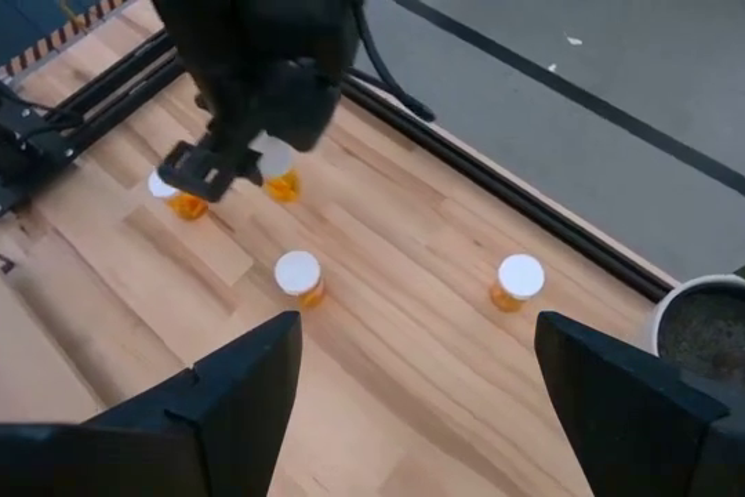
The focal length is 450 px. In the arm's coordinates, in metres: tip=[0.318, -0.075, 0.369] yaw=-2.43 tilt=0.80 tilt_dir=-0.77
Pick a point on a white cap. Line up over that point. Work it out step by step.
White cap: pixel (297, 267)
Going straight down, the gripper lands at: (424, 426)
Gap right in the picture ≈ -0.125 m
Gap up in the picture ≈ 0.147 m
Picture right, in the arm's axes = (cos(yaw), sin(yaw)) = (cos(-2.43), sin(-2.43)) = (-0.757, -0.653)
Picture up, in the arm's axes = (-sin(yaw), cos(yaw)) = (0.653, -0.757)
Move = gap right · picture right + gap up · picture up = -0.125 · (-0.757, -0.653) + 0.147 · (0.653, -0.757) = (0.191, -0.030) m
New position = tip + move = (0.318, -0.075) + (0.191, -0.030) = (0.509, -0.105) m
Length of the move = √(0.191² + (-0.030)²) = 0.193 m
Lined up before the move (within 0.02 m)? 0.193 ≥ 0.02, so no
